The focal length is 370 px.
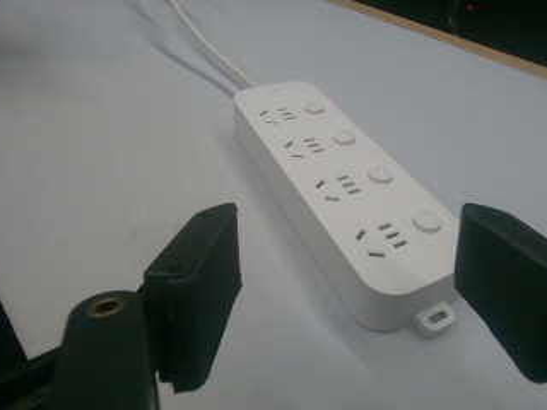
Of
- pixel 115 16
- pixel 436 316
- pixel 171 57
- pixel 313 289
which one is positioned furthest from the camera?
pixel 115 16

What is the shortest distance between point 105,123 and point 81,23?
0.24 meters

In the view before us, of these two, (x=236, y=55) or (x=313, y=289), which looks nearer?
(x=313, y=289)

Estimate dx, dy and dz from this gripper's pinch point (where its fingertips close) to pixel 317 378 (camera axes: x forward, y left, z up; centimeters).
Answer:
(4.6, 0.0, -6.6)

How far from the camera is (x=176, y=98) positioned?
334 mm

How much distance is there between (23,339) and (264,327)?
10.6cm

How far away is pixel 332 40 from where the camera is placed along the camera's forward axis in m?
0.44

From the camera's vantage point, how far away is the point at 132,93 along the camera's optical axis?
13.45 inches

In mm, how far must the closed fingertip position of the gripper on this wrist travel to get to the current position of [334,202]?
79

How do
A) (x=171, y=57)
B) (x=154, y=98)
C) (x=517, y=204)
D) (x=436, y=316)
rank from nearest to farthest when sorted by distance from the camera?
(x=436, y=316) < (x=517, y=204) < (x=154, y=98) < (x=171, y=57)

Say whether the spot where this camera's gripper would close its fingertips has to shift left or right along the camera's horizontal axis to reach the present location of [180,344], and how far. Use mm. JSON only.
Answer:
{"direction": "left", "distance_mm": 36}

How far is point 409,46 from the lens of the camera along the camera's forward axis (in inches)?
17.03

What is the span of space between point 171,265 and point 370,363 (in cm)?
12.3

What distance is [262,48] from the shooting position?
1.382ft

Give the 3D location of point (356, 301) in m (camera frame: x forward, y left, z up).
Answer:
(0.165, -0.038, -0.044)

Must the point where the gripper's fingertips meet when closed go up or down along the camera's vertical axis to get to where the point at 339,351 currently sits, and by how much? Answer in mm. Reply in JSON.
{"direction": "down", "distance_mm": 58}

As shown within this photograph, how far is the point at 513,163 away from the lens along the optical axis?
0.881ft

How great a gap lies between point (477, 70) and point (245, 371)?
39.4 centimetres

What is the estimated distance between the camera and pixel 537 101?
33.8 cm

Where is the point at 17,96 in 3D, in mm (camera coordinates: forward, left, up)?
(332, 215, 92)

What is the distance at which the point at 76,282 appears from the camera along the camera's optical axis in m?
0.20

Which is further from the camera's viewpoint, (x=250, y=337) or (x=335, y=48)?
(x=335, y=48)

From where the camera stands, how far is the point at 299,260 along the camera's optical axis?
0.668ft

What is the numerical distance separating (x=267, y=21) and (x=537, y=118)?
13.51 inches

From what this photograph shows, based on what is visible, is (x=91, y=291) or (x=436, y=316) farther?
(x=91, y=291)

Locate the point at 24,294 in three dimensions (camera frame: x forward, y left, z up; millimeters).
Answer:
(190, 120, -44)

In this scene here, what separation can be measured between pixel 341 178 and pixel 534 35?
1.86 m
